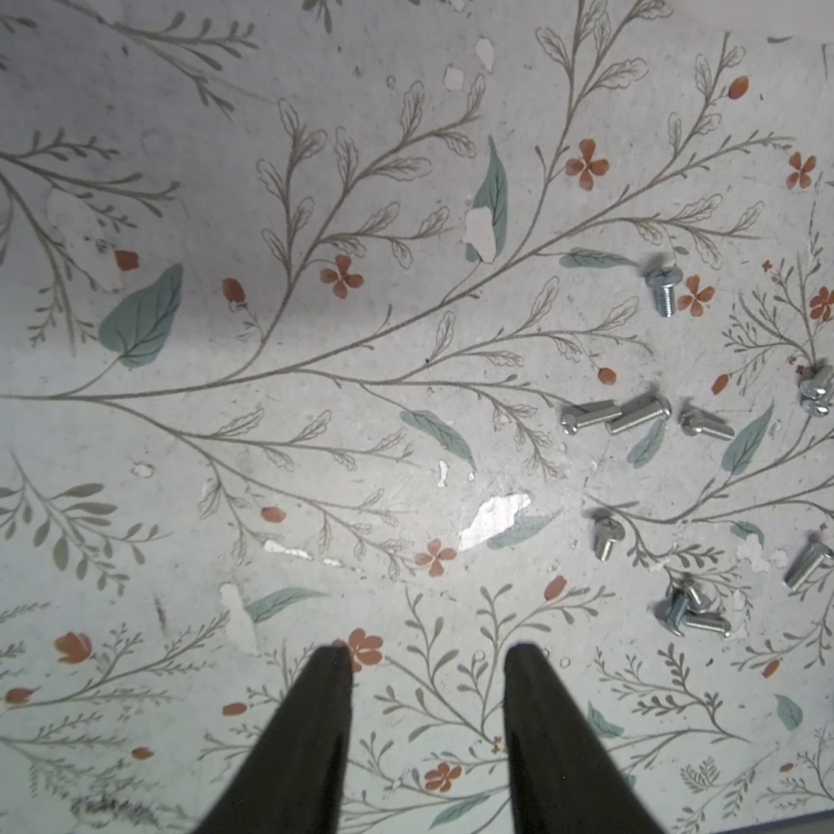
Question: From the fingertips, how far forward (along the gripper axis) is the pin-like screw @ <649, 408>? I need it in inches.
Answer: Approximately 3.8 inches.

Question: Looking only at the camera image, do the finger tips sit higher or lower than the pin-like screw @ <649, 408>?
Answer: In the camera image, the finger tips appear lower than the pin-like screw @ <649, 408>.

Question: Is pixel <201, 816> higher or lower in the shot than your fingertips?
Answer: In the shot, pixel <201, 816> appears lower than the fingertips.

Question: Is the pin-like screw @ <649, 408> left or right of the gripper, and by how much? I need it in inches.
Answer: My estimate is 3.1 inches right.

